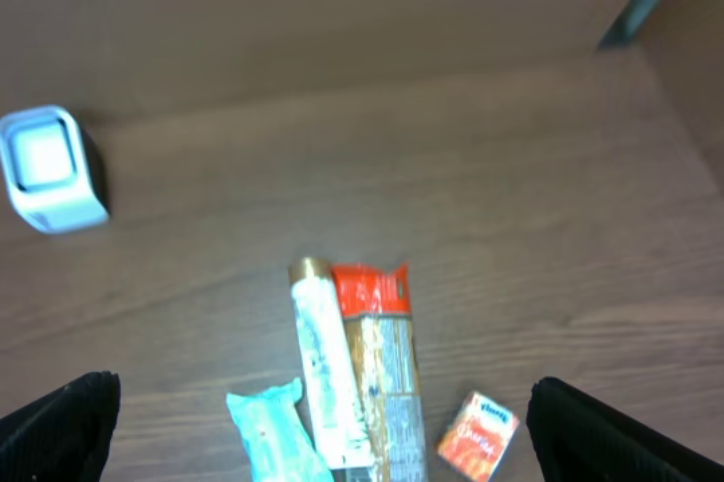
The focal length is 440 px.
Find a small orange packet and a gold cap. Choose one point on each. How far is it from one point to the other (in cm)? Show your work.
Small orange packet: pixel (471, 447), depth: about 42.0 cm
Gold cap: pixel (310, 267), depth: about 47.5 cm
Gap in the image plane: about 23.4 cm
Depth gap = 47.5 - 42.0 = 5.5 cm
Total distance = sqrt(gap in the image plane^2 + depth gap^2) = sqrt(23.4^2 + 5.5^2) = 24.0 cm
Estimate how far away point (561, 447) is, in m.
0.08
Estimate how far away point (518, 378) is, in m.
0.47
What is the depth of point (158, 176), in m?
0.58
